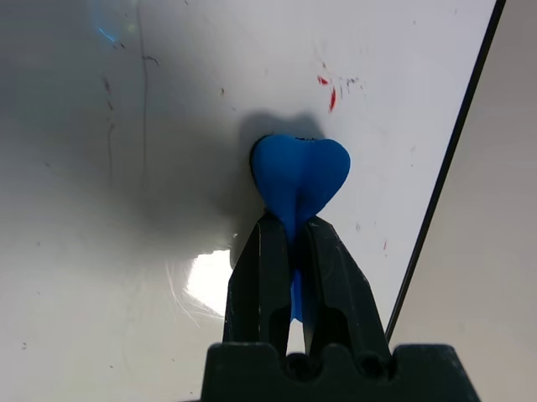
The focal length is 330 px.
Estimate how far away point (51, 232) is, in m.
0.110
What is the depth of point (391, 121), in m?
0.142
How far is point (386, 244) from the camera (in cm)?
16.7
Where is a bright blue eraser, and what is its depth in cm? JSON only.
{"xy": [299, 177], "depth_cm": 11.8}
